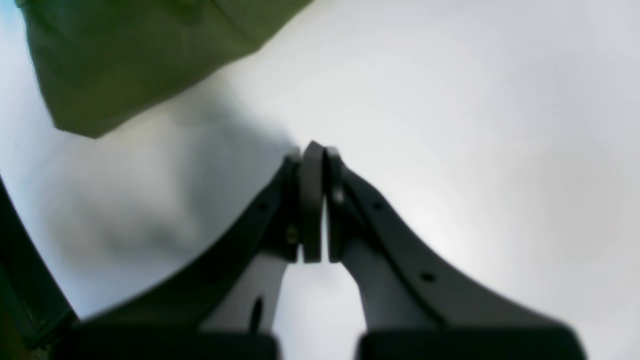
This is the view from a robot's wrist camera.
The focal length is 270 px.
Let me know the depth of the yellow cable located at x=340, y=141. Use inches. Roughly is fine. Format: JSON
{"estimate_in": null}
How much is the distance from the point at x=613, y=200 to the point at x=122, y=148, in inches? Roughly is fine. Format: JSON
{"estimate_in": 13}
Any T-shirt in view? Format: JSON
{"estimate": true}
